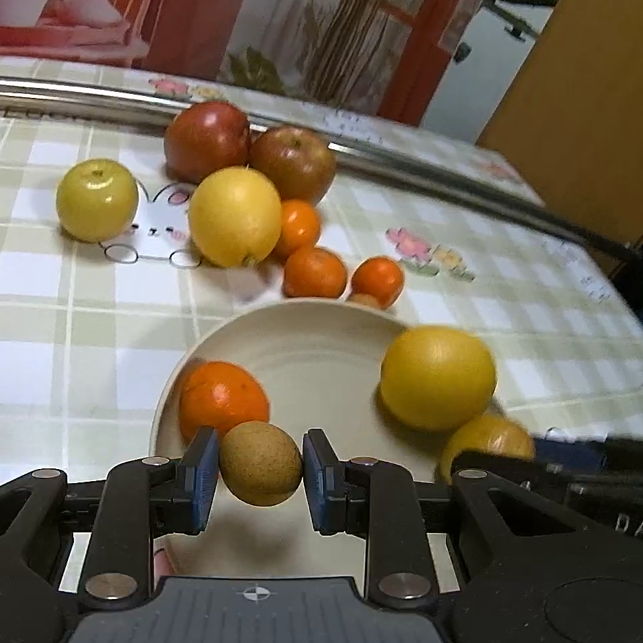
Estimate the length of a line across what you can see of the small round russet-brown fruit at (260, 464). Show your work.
Physical size ≈ 2.5 cm
Opposite edges: (256, 421), (265, 507)
Size in the image = √((265 − 256)² + (507 − 421)²) = 86 px
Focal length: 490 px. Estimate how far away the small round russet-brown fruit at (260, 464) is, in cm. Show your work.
Distance = focal length × physical size / size in the image = 490 × 2.5 / 86 = 14.2 cm
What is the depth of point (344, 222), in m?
0.368
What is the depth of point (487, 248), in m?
0.426
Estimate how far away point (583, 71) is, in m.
0.531
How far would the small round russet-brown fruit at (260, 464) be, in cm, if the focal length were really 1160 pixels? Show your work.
Distance = focal length × physical size / size in the image = 1160 × 2.5 / 86 = 33.7 cm
